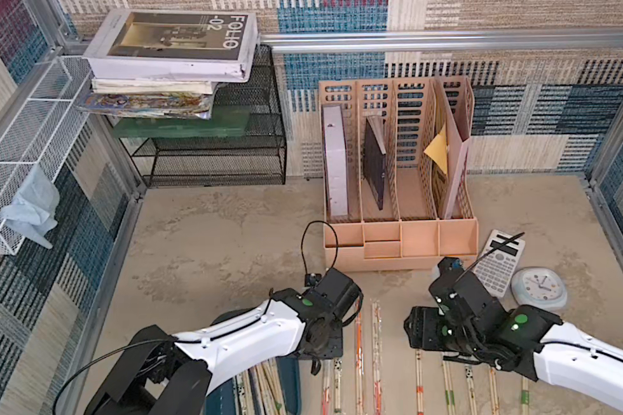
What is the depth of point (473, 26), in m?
0.967
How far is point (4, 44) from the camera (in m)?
0.815
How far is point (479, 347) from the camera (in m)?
0.621
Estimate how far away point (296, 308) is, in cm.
65.1
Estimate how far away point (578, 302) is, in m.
1.001
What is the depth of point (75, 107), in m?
0.821
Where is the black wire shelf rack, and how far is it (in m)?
(259, 158), 1.222 m
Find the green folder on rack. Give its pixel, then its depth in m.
(225, 122), 1.036 m
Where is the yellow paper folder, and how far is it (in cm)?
(436, 150), 91.8 cm
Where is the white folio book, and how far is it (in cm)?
(204, 46), 84.7 cm
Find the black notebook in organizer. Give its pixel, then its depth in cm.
(373, 138), 106.9 cm
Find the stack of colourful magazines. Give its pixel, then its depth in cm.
(117, 98), 83.9 cm
